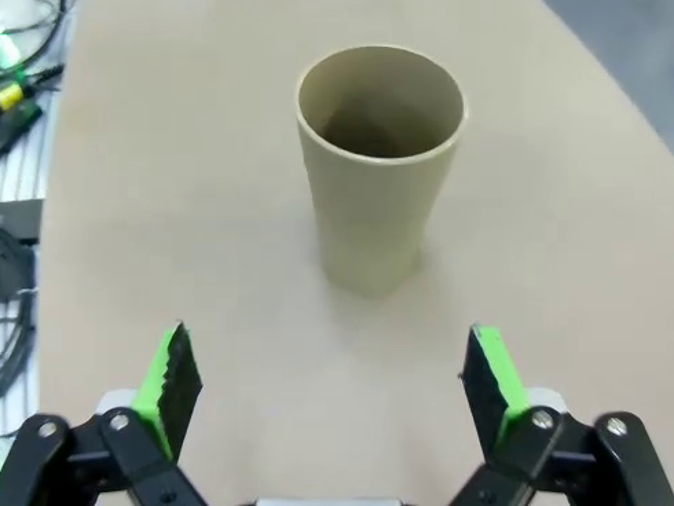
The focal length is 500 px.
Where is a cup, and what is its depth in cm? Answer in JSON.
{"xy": [378, 107], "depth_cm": 29.7}
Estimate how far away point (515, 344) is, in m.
0.323
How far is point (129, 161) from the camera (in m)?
0.421
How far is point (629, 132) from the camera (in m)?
0.439
